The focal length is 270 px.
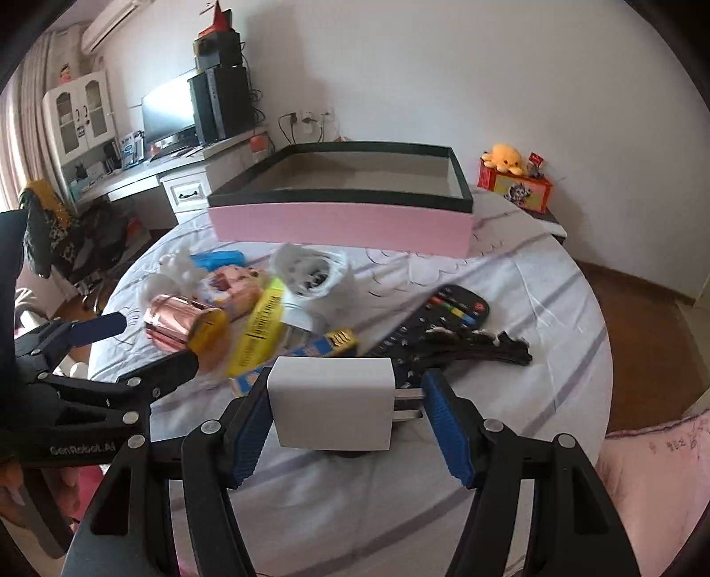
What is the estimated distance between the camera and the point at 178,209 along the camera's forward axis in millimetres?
1031

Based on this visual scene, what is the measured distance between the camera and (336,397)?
0.326ft

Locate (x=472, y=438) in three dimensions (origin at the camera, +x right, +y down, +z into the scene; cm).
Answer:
(3.6, 3.9, 6.7)

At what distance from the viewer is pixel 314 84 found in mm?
1004

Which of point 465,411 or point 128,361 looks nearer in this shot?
point 465,411

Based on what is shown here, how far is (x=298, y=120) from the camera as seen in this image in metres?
1.14

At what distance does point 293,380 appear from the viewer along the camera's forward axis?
3.96 inches

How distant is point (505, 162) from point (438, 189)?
2.886ft

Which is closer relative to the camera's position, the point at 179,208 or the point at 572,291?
the point at 572,291

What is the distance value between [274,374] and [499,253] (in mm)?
241

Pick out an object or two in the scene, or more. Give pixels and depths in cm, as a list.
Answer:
- striped bedsheet (510, 409): 13.2 cm
- white plug-in charger (331, 404): 10.0 cm

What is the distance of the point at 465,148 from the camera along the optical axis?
108.1 centimetres

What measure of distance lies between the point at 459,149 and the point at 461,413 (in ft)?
4.50

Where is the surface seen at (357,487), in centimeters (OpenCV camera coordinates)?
(0.4, 8.9, 11.2)

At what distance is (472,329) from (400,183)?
289mm

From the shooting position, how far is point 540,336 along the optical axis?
167 millimetres

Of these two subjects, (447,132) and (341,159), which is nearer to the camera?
(341,159)

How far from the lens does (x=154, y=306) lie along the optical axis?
159mm
